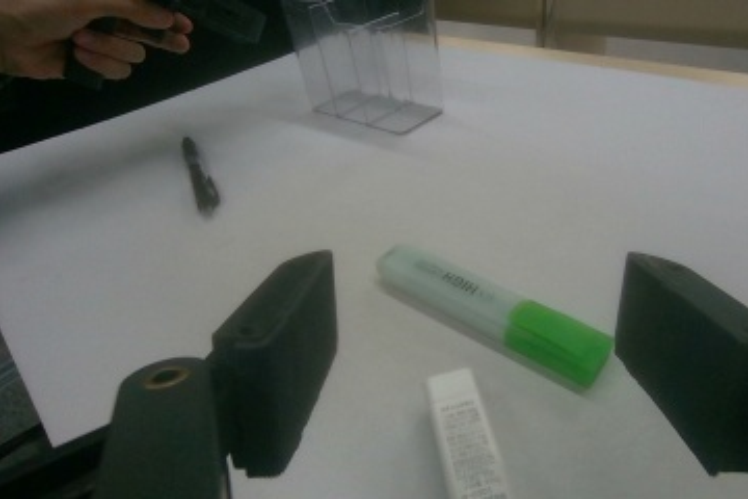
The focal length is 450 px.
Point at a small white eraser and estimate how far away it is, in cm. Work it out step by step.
Position in the image: (466, 437)
Endpoints: (440, 444), (490, 432)
Span in pixels = sqrt((490 - 440)^2 + (444 - 432)^2) = 51 px
Physical span: about 1.7 cm
Depth = focal length * physical span / span in pixels = 450 * 1.7 / 51 = 15.0 cm
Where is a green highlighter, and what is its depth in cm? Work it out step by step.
Position in the image: (493, 312)
Endpoints: (382, 258), (602, 368)
Span in pixels = sqrt((602 - 382)^2 + (368 - 258)^2) = 246 px
Physical span: about 11.7 cm
Depth = focal length * physical span / span in pixels = 450 * 11.7 / 246 = 21.4 cm
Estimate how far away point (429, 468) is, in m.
0.17
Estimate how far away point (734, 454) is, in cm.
7.1
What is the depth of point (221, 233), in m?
0.29
